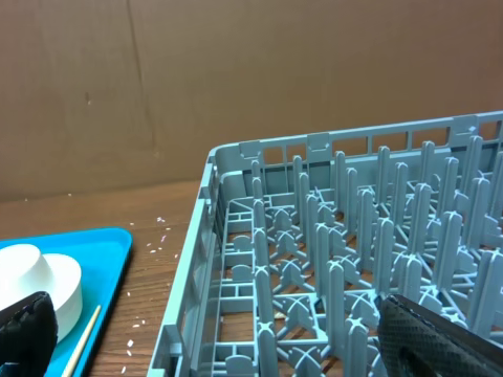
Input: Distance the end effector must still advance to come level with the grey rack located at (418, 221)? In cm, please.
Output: Roughly 22.4 centimetres.
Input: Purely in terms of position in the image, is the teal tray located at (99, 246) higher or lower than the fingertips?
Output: In the image, the teal tray located at (99, 246) appears higher than the fingertips.
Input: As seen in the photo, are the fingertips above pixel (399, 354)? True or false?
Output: True.
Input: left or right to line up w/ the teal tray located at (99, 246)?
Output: Left!
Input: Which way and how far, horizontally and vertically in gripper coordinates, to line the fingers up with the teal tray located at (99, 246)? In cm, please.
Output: To line the gripper up with the teal tray located at (99, 246) in its own frame, it should move 16.6 centimetres left and 20.3 centimetres down.
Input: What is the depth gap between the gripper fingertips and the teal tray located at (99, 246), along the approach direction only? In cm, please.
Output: The teal tray located at (99, 246) is 32.5 centimetres ahead.
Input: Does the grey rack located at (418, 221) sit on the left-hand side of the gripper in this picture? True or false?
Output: false
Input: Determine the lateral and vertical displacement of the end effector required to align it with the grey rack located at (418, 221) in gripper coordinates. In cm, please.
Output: The in-plane displacement from the gripper axis to the grey rack located at (418, 221) amounts to 20.2 centimetres right and 10.1 centimetres down.
